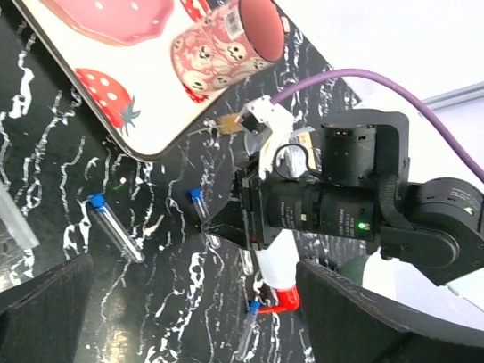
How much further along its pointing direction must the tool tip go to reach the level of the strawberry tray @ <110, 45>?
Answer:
0.312 meters
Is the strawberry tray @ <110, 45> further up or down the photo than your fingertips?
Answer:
Up
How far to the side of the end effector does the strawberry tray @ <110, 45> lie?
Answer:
Left: 0.099 meters
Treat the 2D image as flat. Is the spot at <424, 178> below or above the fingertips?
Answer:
Above
